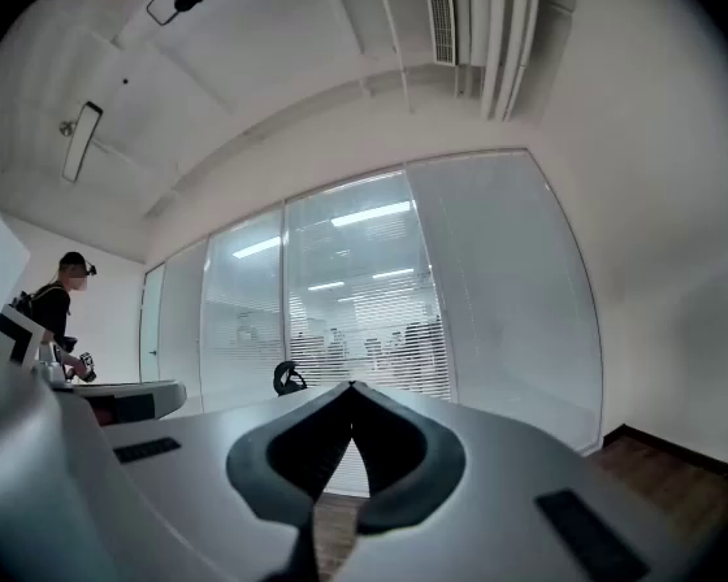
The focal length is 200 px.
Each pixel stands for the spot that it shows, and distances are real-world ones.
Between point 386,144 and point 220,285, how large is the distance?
1.946 m

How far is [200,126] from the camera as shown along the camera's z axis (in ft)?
4.089

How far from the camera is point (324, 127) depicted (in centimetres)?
163.1

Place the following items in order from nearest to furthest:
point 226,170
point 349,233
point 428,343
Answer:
point 428,343
point 349,233
point 226,170

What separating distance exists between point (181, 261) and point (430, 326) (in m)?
2.742

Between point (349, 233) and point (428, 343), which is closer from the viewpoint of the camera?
point (428, 343)

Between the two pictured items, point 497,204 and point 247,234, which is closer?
point 497,204

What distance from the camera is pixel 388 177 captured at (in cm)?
136.6

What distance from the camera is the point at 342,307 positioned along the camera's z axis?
1268 mm

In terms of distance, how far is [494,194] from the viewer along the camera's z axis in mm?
1160

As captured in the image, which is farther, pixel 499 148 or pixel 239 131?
pixel 239 131

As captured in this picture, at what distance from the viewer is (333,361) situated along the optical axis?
121.7 cm

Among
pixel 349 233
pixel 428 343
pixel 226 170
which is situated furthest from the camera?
pixel 226 170

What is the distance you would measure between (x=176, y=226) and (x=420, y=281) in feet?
10.412

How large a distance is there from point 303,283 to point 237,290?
2.192 ft

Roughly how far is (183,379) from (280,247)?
1.758m

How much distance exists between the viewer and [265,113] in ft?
4.703

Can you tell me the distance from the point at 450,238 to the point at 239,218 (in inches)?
73.24

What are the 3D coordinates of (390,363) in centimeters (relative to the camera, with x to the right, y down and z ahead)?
(16.2, 43.5, 114.5)

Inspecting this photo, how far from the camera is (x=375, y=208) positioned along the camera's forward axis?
4.404 ft

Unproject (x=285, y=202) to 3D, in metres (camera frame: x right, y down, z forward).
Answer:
(-0.687, -0.780, 1.546)

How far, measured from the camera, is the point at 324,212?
4.703ft

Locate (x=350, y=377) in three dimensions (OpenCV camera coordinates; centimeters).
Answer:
(-8.3, 54.4, 117.9)
